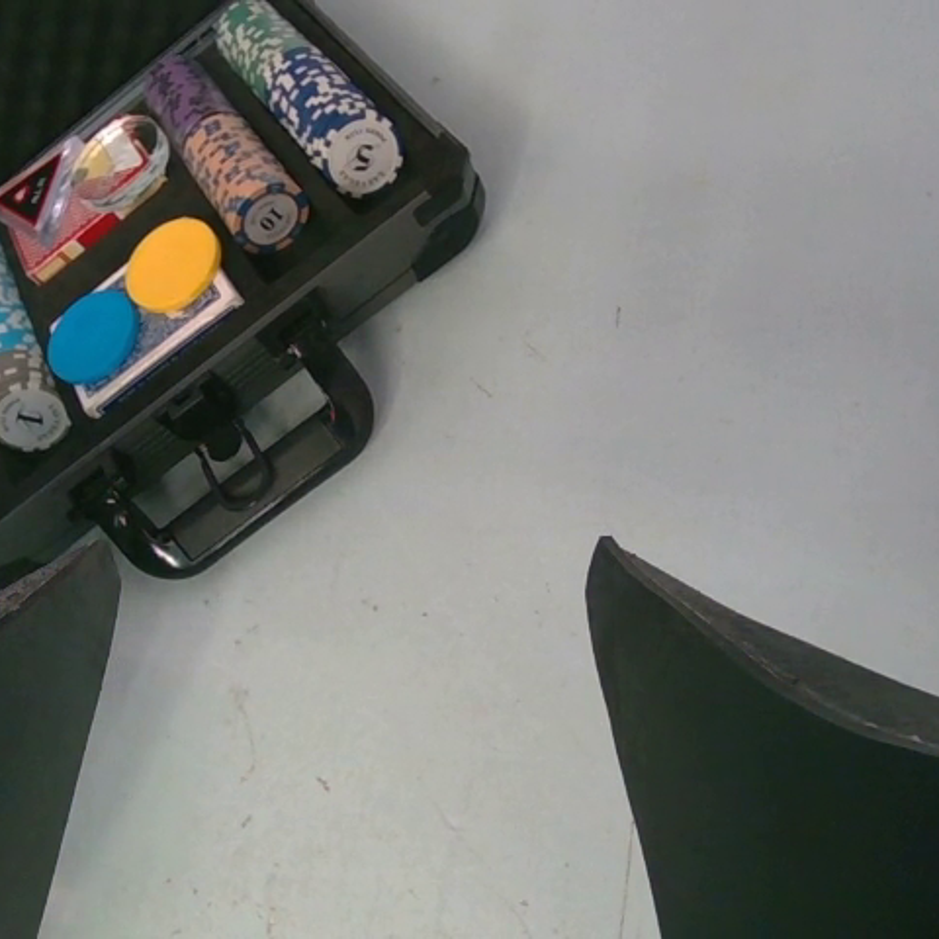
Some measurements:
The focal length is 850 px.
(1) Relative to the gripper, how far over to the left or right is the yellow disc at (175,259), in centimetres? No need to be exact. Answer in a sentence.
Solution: Laterally, the yellow disc at (175,259) lies away from the gripper tips by 8 cm to the left.
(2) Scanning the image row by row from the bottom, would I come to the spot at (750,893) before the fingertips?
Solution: Yes.
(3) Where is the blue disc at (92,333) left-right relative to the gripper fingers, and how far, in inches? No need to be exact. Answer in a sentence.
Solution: The horizontal offset in the image from the tool tip to the blue disc at (92,333) is 5 in to the left.
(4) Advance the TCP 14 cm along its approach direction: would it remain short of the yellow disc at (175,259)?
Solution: yes
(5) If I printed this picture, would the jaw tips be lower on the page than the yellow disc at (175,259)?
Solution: Yes.
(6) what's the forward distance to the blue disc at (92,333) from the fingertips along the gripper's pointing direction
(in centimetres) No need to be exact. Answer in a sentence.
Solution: Ignoring sideways offset, the blue disc at (92,333) is ahead of the fingertips along the gripper's axis by 22 cm.
